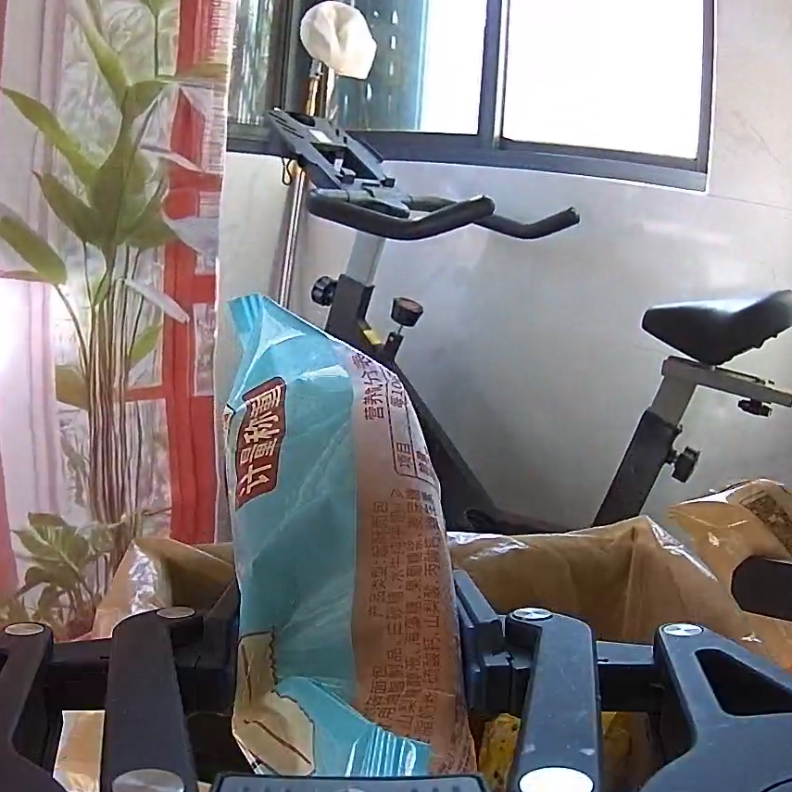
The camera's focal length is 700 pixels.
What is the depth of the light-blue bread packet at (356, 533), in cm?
11.7
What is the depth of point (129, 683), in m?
0.080
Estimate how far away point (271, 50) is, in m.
1.579
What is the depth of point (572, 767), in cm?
6.2
